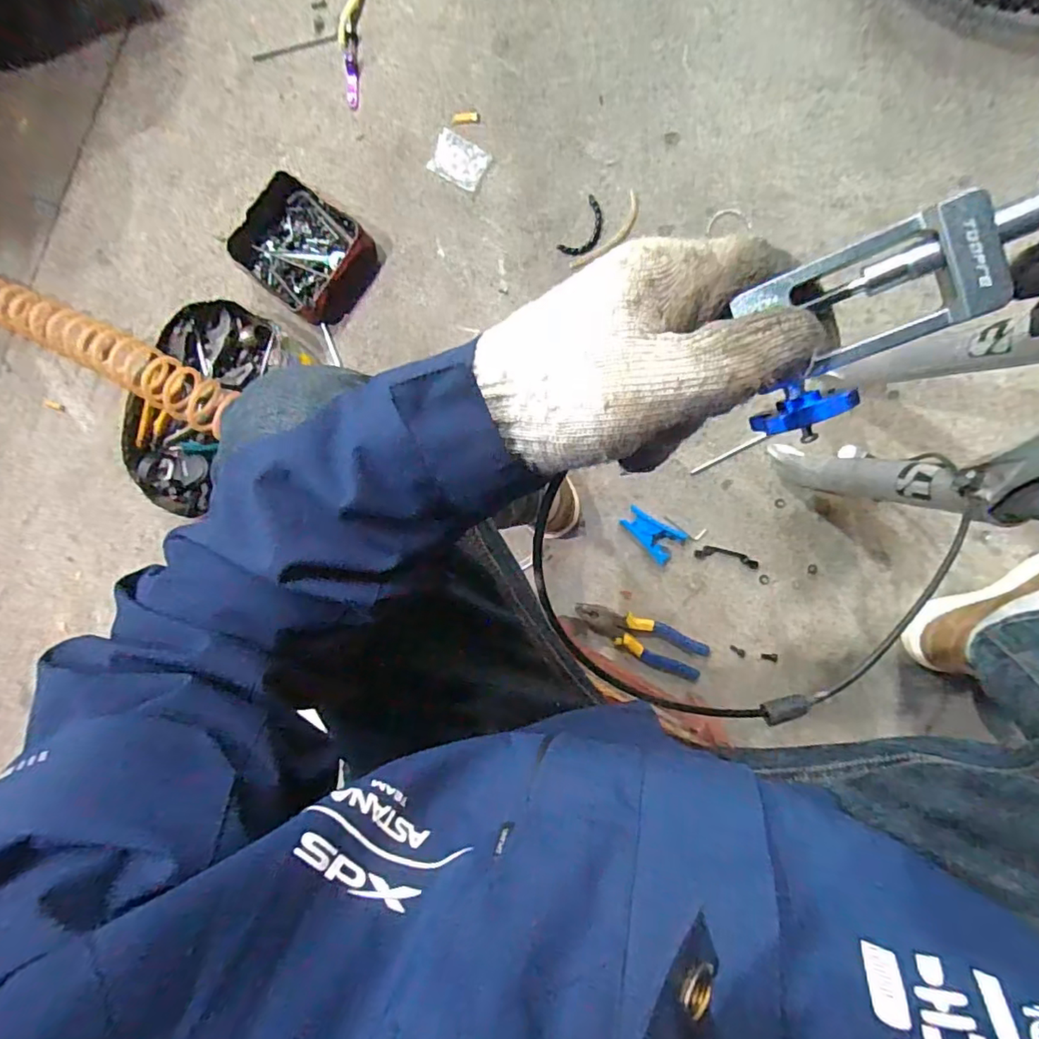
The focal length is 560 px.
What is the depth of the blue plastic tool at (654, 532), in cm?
79.3
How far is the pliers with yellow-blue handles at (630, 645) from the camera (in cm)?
80.8
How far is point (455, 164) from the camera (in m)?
0.785
